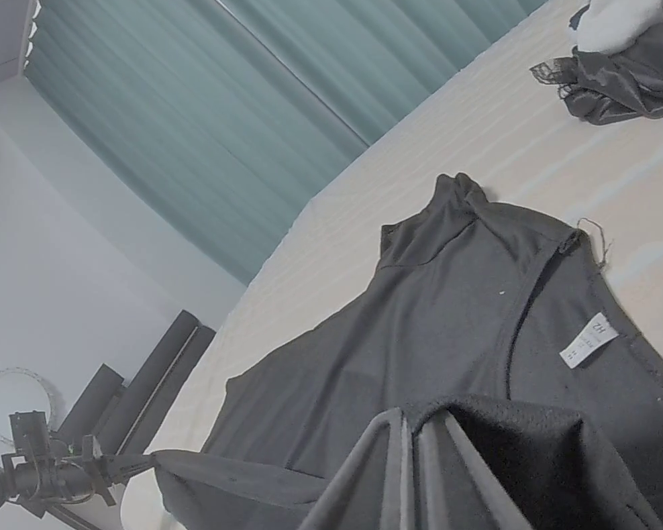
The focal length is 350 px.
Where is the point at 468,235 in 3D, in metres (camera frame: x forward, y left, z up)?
(0.313, -0.130, 0.028)

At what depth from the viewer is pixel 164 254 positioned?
2.52m

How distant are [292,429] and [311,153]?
170.4 centimetres

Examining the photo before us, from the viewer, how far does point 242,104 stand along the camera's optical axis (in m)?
1.80

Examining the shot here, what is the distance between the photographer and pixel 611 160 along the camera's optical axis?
8.33 inches

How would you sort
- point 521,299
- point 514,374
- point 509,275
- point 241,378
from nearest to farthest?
point 514,374 → point 521,299 → point 509,275 → point 241,378

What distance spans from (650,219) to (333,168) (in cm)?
180.6

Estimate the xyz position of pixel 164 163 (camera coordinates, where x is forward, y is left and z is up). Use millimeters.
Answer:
(2234, 1144, 654)

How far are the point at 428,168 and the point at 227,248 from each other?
2.26 meters

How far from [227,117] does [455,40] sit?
1296 millimetres

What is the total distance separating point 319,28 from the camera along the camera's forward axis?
141.2 centimetres

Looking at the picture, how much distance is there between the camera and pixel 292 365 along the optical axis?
1.510 feet

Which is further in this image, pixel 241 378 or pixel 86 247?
pixel 86 247

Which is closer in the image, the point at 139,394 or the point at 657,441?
the point at 657,441

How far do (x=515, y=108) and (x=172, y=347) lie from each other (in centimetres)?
246.7

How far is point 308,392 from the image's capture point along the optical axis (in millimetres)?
376

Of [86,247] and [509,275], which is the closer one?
[509,275]

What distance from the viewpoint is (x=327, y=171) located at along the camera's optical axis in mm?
1906

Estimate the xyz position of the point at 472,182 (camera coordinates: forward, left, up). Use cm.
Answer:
(32.7, -14.3, 8.3)

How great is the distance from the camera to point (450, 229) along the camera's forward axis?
33.3 centimetres

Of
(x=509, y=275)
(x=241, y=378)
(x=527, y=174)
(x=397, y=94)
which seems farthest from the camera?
(x=397, y=94)

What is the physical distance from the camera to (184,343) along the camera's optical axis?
94.14 inches

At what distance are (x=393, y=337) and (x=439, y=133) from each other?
0.55 m
